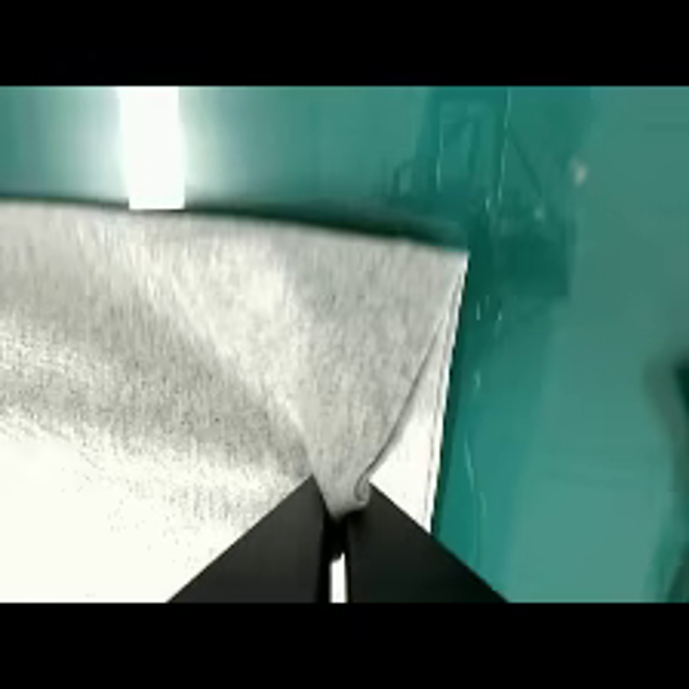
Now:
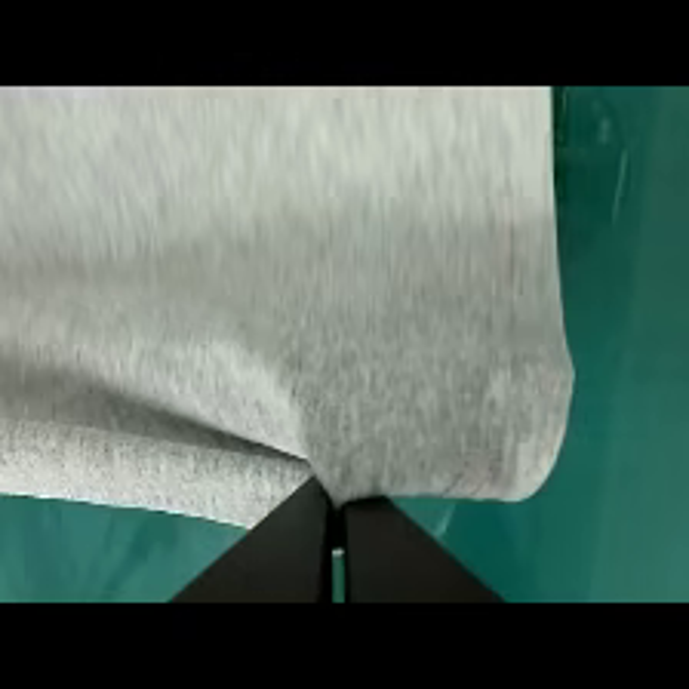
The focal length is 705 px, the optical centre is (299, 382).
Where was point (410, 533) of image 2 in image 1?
on the gripper
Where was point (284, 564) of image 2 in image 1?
on the gripper
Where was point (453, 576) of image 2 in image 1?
on the gripper
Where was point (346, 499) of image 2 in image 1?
on the gripper
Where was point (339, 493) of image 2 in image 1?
on the gripper
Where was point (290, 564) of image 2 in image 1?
on the gripper
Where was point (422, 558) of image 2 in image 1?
on the gripper
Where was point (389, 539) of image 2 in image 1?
on the gripper
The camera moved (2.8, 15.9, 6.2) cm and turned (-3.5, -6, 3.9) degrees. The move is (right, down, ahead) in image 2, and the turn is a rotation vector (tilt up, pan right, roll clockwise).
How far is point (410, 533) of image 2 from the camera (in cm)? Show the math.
Match in image 1: it moves with the camera, so can't triangulate
Depth ≈ 12.7 cm
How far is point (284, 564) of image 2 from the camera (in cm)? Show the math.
Match in image 1: it moves with the camera, so can't triangulate
Depth ≈ 11.5 cm
